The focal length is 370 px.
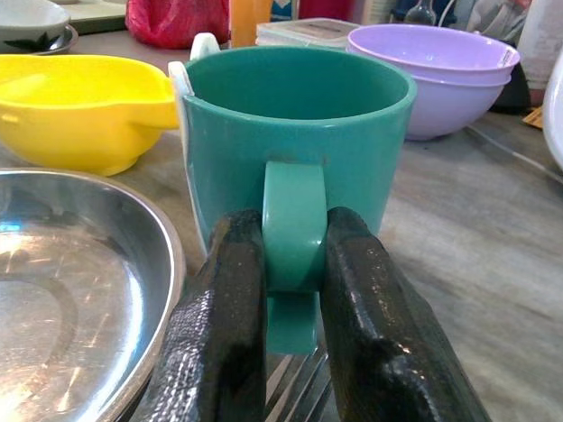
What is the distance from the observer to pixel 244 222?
83 millimetres

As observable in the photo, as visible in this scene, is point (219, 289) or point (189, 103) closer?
point (219, 289)

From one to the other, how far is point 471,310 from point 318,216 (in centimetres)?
12.3

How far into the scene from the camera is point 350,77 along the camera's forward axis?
0.508 feet

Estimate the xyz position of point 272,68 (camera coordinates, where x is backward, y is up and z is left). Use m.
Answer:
(-0.159, 0.063, 0.004)

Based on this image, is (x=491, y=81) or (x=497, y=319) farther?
(x=491, y=81)

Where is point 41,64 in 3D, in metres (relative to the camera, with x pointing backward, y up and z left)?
(-0.251, 0.102, 0.167)

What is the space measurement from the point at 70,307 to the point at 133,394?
2.21 inches

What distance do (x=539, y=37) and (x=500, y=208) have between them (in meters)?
0.26

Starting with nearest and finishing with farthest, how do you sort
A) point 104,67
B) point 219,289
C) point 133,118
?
point 219,289
point 133,118
point 104,67

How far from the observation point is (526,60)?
38.8cm

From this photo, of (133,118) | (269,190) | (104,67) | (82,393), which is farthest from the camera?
(104,67)

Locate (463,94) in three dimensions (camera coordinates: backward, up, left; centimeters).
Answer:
(-26.6, 8.6, -13.4)

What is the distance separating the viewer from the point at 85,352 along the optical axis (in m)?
0.14

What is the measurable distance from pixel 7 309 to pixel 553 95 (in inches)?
13.14

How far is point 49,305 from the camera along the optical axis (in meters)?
0.15

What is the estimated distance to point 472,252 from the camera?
202mm

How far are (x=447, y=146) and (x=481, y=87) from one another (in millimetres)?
60

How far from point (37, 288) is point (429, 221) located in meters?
0.21

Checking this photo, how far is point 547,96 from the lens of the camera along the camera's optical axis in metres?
0.25

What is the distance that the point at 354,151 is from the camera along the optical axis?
10.2cm

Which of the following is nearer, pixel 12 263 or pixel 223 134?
pixel 223 134

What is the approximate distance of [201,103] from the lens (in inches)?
4.01
